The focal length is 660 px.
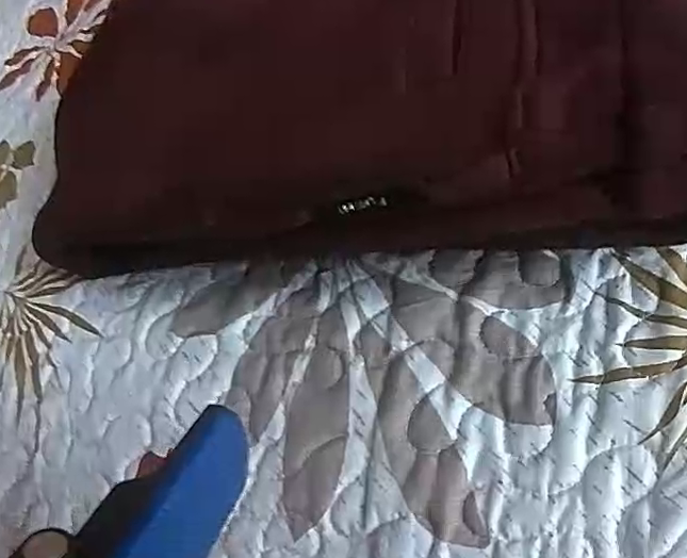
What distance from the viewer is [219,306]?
0.915ft

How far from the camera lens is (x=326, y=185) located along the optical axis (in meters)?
0.20

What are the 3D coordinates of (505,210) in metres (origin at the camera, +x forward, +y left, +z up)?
(0.191, -0.048, 0.020)

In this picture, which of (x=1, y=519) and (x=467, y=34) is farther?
(x=1, y=519)

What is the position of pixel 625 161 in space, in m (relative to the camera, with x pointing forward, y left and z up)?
(0.170, -0.078, 0.033)

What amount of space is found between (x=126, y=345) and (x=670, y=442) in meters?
0.23

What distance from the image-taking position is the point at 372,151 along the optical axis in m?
0.20

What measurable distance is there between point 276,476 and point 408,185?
0.400ft

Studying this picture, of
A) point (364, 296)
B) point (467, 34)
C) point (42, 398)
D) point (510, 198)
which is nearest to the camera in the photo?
point (510, 198)

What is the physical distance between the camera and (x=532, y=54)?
8.01 inches

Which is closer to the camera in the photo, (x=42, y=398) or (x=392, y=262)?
(x=392, y=262)

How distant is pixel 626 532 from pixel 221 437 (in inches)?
5.66

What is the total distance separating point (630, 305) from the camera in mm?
218

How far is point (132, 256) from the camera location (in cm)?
27.4

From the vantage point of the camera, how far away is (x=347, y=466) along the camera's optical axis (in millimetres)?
231

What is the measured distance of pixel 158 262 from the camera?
0.912ft

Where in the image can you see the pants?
[404, 71]
